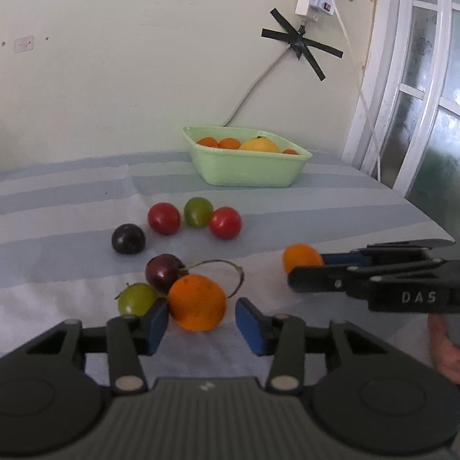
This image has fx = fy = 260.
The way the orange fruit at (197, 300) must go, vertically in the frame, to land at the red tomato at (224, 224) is up.
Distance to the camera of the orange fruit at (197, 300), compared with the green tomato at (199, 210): closer.
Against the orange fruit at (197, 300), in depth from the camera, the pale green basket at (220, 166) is farther.
